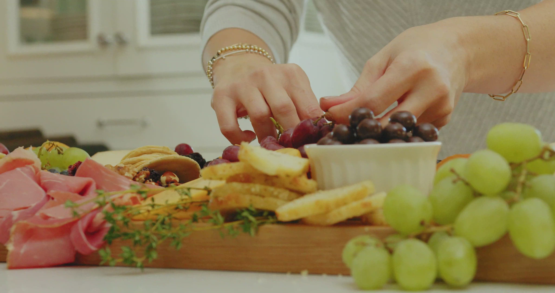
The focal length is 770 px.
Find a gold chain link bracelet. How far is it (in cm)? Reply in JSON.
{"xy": [525, 57], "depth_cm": 67.3}
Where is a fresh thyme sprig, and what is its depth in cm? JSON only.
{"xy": [163, 222], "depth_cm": 48.4}
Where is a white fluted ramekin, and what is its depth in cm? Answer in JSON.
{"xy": [374, 165], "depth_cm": 47.5}
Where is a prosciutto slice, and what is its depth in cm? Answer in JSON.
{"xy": [41, 243], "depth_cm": 48.8}
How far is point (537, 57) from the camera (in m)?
0.681
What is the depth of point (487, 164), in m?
0.396
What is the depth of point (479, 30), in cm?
64.2
